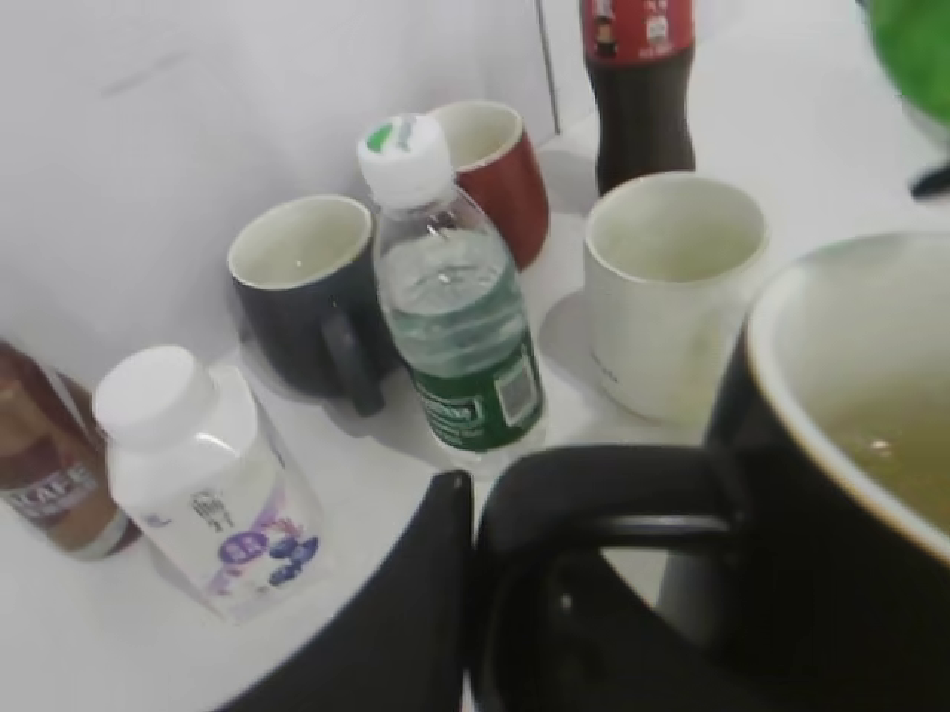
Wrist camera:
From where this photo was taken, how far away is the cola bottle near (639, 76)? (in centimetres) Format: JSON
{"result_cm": 39.5}
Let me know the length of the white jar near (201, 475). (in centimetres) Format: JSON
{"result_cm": 12.7}
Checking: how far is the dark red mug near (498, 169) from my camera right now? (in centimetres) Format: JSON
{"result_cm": 41.2}
